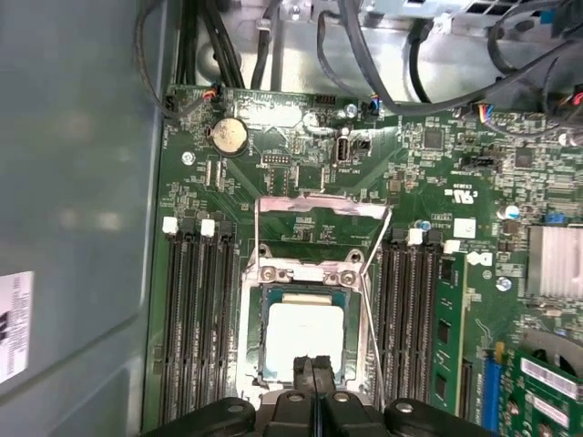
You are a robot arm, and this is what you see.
How far is the green motherboard @ (301, 164) located from the cpu @ (305, 332)? (Unit: centimeters) Format: JSON
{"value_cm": 9.8}

Judging from the image, how far is the point at (516, 15) from the point at (107, 408)? (Unit: centimeters) Format: JSON
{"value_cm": 32.5}

The point at (19, 137) and the point at (578, 233): distance? (Unit: centimeters) Format: JSON
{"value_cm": 27.5}

Not the pixel distance, the real one: how far is the point at (207, 270) from the point at (178, 186)? (Unit: centimeters) Format: JSON
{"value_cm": 5.2}

Is it the point at (19, 137) or the cpu @ (305, 332) that's closer to the camera? Format: JSON
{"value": "point at (19, 137)"}

